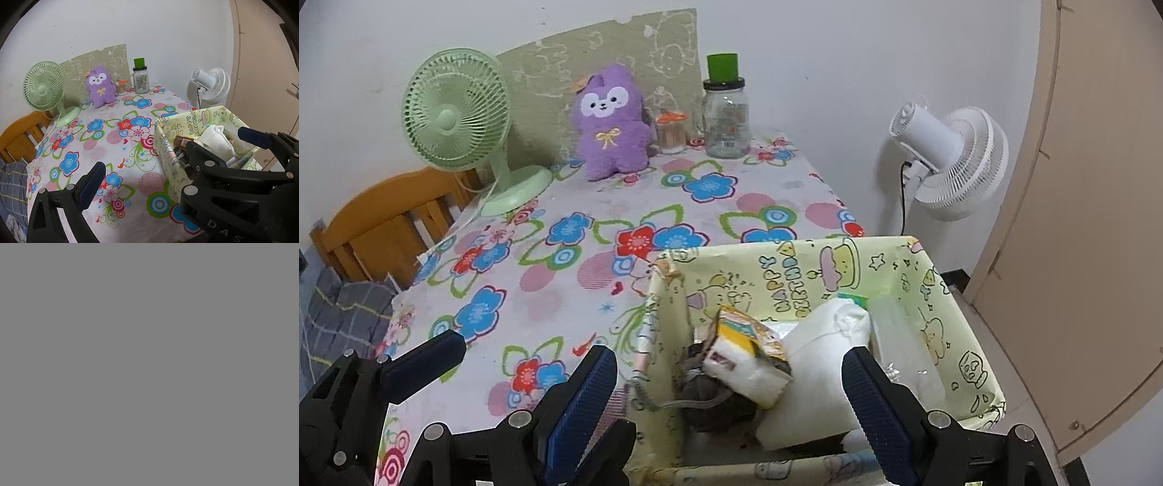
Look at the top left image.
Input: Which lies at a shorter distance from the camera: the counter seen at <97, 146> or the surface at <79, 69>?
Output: The counter seen at <97, 146>.
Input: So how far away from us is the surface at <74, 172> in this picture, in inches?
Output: ~10.1 in.
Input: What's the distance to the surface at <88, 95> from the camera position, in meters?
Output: ~0.598 m.
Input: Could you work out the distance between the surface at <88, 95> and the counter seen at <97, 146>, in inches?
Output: ~16.8 in.
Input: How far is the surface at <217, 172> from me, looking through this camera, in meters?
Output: ~0.060 m.
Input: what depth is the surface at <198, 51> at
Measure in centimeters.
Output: ~68.5 cm.
